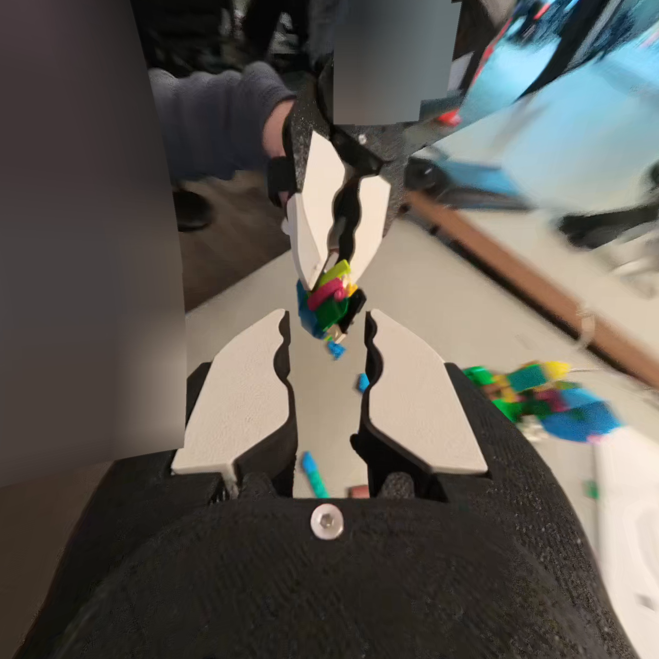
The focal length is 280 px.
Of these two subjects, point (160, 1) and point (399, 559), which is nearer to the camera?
point (399, 559)

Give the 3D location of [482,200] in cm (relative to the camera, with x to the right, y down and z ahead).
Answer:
(22.3, -18.7, 40.2)

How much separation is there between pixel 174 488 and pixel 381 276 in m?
0.332

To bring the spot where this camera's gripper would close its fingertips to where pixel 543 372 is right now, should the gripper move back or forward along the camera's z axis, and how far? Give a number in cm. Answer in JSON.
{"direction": "forward", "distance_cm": 9.8}

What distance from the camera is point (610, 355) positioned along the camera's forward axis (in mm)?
368

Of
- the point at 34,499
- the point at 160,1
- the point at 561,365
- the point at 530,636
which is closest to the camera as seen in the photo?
the point at 530,636

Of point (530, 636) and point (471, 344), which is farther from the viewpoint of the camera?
point (471, 344)

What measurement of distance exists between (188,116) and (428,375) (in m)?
0.298

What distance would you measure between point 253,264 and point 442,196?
97.5 centimetres

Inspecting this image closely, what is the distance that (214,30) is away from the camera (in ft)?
4.114

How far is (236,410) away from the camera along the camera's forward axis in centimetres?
7.6

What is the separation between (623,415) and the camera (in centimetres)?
34.5

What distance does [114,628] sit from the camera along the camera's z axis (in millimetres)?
39

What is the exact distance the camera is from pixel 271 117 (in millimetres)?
219

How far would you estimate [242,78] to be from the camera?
0.226 metres

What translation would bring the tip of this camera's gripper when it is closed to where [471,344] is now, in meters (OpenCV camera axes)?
(0.175, 0.026, 0.195)

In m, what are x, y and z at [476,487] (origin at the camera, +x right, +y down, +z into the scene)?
(0.031, 0.034, 0.059)

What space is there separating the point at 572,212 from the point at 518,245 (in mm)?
227

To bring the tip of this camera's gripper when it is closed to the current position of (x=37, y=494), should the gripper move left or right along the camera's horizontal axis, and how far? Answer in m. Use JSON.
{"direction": "left", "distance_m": 0.187}

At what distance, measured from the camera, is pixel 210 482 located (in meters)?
0.060

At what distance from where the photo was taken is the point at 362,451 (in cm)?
7.8

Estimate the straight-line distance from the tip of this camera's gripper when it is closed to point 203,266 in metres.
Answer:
1.158

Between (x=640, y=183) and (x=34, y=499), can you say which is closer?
(x=34, y=499)

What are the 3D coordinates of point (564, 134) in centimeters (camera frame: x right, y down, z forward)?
(63.6, -52.8, 74.8)

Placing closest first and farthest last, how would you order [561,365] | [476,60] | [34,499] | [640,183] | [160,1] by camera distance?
[34,499]
[561,365]
[476,60]
[640,183]
[160,1]

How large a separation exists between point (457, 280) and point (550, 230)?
19.7 centimetres

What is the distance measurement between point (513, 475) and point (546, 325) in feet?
1.425
